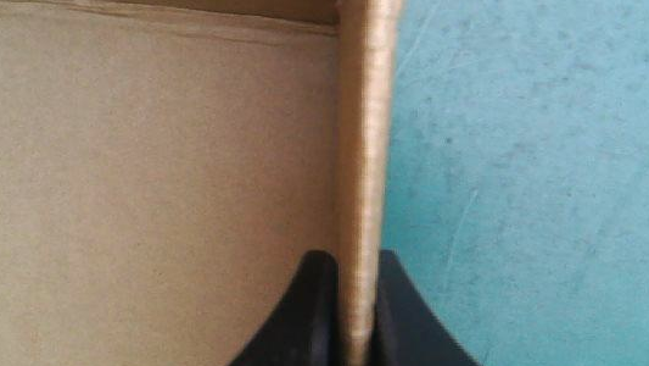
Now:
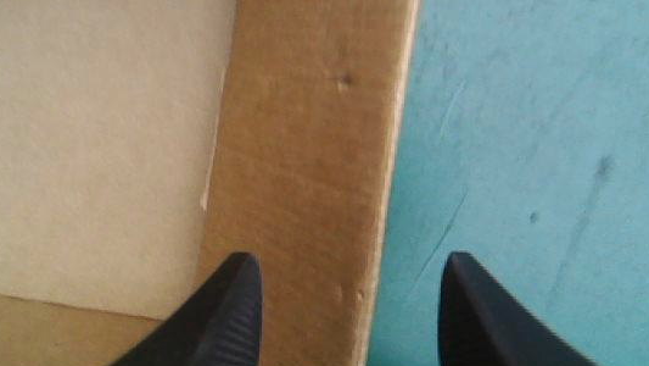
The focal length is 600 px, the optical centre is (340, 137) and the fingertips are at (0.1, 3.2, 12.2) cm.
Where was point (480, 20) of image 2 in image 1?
[493, 101]
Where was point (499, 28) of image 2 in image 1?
[521, 111]
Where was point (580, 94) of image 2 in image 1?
[639, 197]
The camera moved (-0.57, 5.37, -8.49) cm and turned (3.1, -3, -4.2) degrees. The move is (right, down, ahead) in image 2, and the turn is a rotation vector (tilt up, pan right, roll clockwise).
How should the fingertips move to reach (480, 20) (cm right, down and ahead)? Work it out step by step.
In image 1: (493, 101)
Lens distortion: small
Corrected for the turn = (493, 101) rotated by (-3.1, 3, 4.2) degrees = (528, 146)
Shift in y = 146 - 20 = 126 px
Pixels from centre = 146 - 137 = 9 px
Depth = (focal length · move down - pixels from centre · move ahead) / shift = (600 · 5.37 - 9 · (-8.49)) / 126 = (3222 - (-76.41)) / 126 = 3298.41 / 126 = 26.2 cm
Right of the camera = (x - centre x) · depth / focal length = (480 - 340) · 26.2 / 600 = 6.1 cm
Down from the camera = (y - centre y) · depth / focal length = (20 - 137) · 26.2 / 600 = -5.1 cm
From the fingertips = (right, down, depth) - fingertips = (6.1, -5.1, 26.2) - (0.1, 3.2, 12.2) = (6.0, -8.3, 14.0) cm
Would closing now pinch that exact spot? no
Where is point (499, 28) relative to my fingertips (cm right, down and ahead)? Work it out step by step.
In image 1: (521, 111)
Lens distortion: small
Corrected for the turn = (521, 111) rotated by (-3.1, 3, 4.2) degrees = (556, 158)
Shift in y = 158 - 28 = 130 px
Pixels from centre = 158 - 137 = 21 px
Depth = (focal length · move down - pixels from centre · move ahead) / shift = (600 · 5.37 - 21 · (-8.49)) / 130 = (3222 - (-178.29)) / 130 = 3400.29 / 130 = 26.2 cm
Right of the camera = (x - centre x) · depth / focal length = (499 - 340) · 26.2 / 600 = 6.9 cm
Down from the camera = (y - centre y) · depth / focal length = (28 - 137) · 26.2 / 600 = -4.8 cm
From the fingertips = (right, down, depth) - fingertips = (6.9, -4.8, 26.2) - (0.1, 3.2, 12.2) = (6.8, -8.0, 14.0) cm
Would closing now pinch that exact spot? no
